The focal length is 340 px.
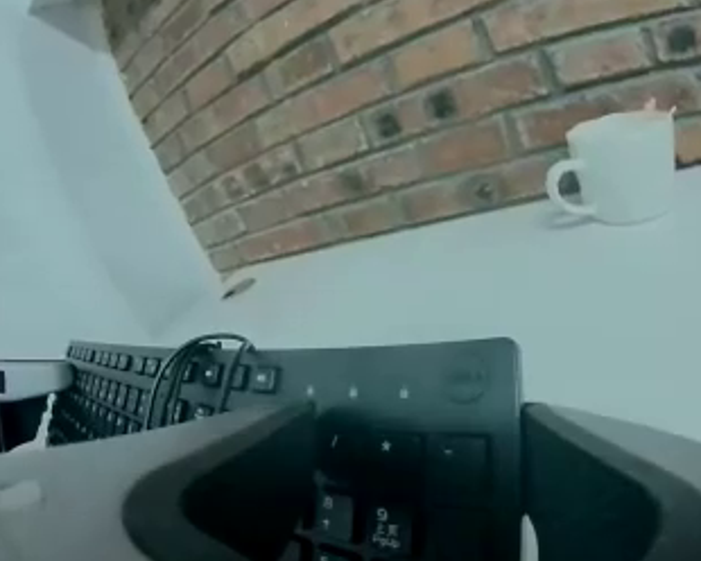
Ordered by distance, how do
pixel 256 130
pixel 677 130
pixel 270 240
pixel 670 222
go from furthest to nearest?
pixel 270 240
pixel 256 130
pixel 677 130
pixel 670 222

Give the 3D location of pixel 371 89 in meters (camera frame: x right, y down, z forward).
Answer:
(0.021, -0.244, 0.399)

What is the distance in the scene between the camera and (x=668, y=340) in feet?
0.461

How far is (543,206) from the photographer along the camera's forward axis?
351 millimetres

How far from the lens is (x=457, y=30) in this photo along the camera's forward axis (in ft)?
1.027

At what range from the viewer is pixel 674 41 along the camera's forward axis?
20.5 cm

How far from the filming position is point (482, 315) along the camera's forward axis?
24.7 centimetres

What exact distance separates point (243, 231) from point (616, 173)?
0.605 meters

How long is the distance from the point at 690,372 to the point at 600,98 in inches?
12.38

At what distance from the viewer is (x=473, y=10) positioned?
0.293 meters

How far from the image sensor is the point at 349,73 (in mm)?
400

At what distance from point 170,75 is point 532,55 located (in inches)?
23.34

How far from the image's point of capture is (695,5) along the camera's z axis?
17.2cm

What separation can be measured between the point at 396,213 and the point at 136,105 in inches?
23.18

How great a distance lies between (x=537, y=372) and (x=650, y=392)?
2.52 inches

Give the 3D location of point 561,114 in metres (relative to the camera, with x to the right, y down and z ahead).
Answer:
(0.234, -0.188, 0.309)

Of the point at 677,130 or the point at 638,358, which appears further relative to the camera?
the point at 677,130

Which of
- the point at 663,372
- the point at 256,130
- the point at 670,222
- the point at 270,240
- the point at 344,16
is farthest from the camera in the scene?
the point at 270,240

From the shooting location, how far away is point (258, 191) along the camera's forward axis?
578 mm

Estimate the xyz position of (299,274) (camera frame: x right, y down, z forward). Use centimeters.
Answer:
(-7.6, -0.8, 51.8)

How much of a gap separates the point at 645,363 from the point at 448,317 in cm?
14.8

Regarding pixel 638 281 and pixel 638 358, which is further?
pixel 638 281

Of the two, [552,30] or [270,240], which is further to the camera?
[270,240]
